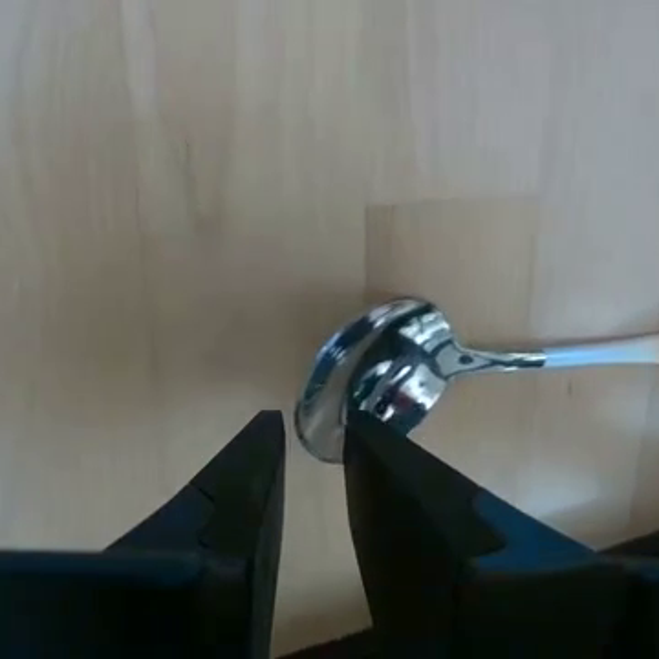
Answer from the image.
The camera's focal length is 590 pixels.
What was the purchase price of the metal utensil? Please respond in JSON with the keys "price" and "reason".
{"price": null, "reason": "The purchase price cannot be determined from the photo."}
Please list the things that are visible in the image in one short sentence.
A shiny metal ladle and the two dark jaws of a gripper are visible above a wooden surface.
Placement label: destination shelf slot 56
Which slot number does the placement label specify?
Slot 56.
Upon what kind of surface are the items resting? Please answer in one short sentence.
The surface is light-coloured and has a wood-grain appearance.
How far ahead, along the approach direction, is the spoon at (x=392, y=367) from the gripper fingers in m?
0.031 m
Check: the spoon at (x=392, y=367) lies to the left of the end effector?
No
